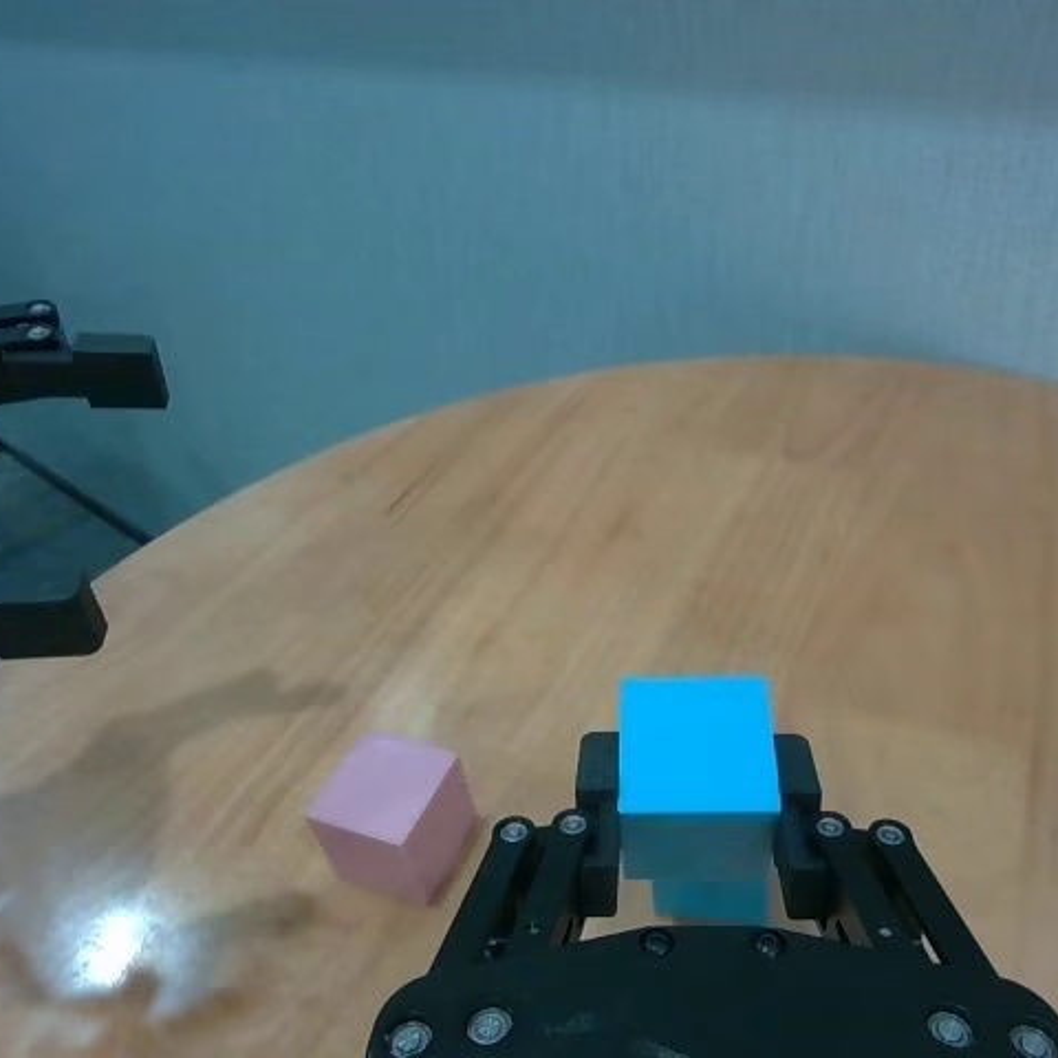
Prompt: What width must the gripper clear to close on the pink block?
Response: 1.7 in.

